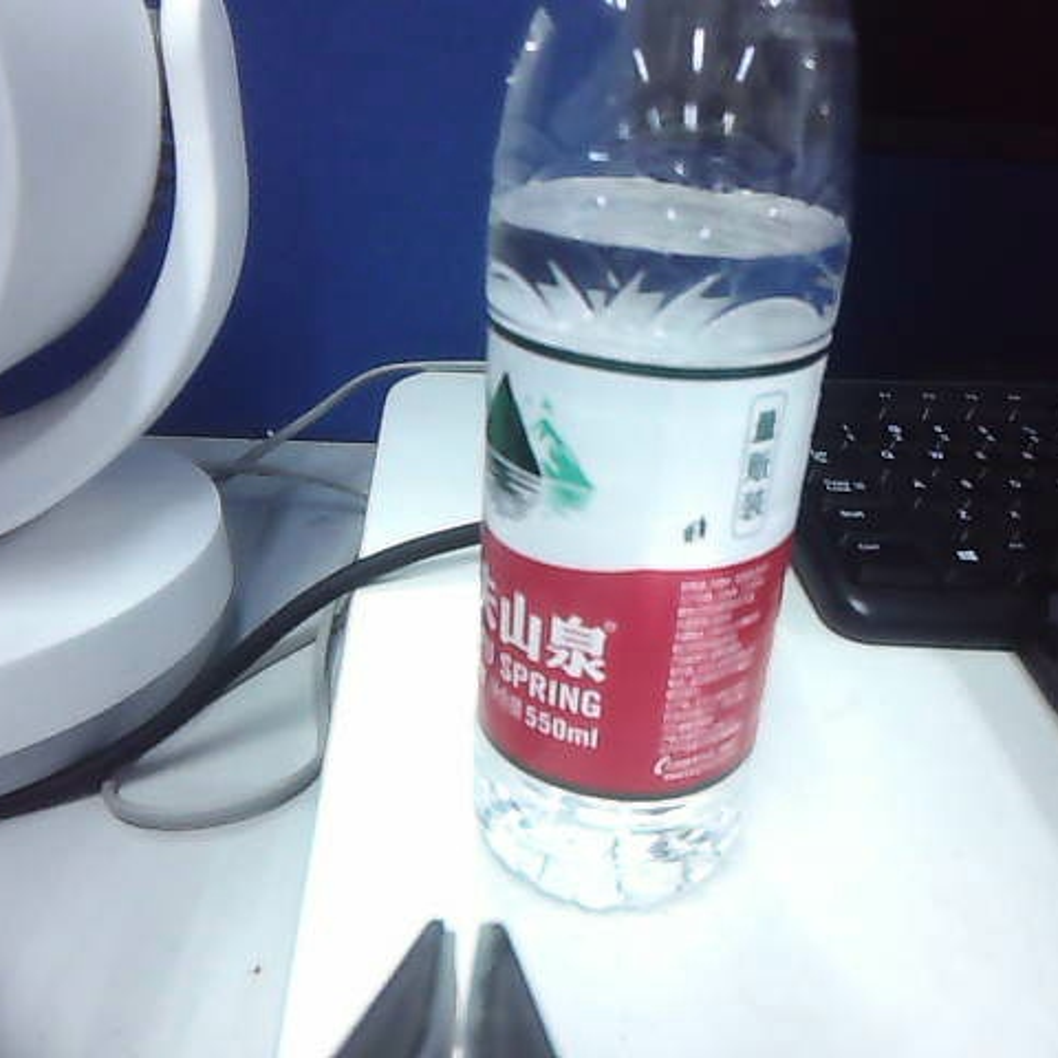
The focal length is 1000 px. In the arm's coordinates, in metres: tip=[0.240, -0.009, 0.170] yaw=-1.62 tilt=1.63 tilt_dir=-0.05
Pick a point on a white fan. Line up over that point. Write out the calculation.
White fan: at (78, 199)
Going straight down, the gripper lands: below the image
Error right in the image ≈ -0.120 m
Error up in the image ≈ 0.202 m
Image right, in the arm's axes = (cos(yaw), sin(yaw)) = (cos(-1.62), sin(-1.62)) = (-0.049, -0.999)
Image up, in the arm's axes = (-sin(yaw), cos(yaw)) = (0.999, -0.049)
Move = error right × image right + error up × image up = -0.120 × (-0.049, -0.999) + 0.202 × (0.999, -0.049) = (0.208, 0.110) m
Goal = tip + move = (0.240, -0.009) + (0.208, 0.110) = (0.448, 0.101) m
Distance to move = √(0.208² + 0.110²) = 0.235 m
Already lined up (within 0.02 m)? 0.235 ≥ 0.02, so no
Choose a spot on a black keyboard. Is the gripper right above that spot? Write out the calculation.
Black keyboard: at (953, 494)
Going straight down, the gripper lands: below the image
Error right in the image ≈ 0.150 m
Error up in the image ≈ 0.268 m
Image right, in the arm's axes = (cos(yaw), sin(yaw)) = (cos(-1.62), sin(-1.62)) = (-0.049, -0.999)
Image up, in the arm's axes = (-sin(yaw), cos(yaw)) = (0.999, -0.049)
Move = error right × image right + error up × image up = 0.150 × (-0.049, -0.999) + 0.268 × (0.999, -0.049) = (0.260, -0.163) m
Goal = tip + move = (0.240, -0.009) + (0.260, -0.163) = (0.500, -0.172) m
Distance to move = √(0.260² + (-0.163)²) = 0.307 m
Lined up (within 0.02 m)? 0.307 ≥ 0.02, so no
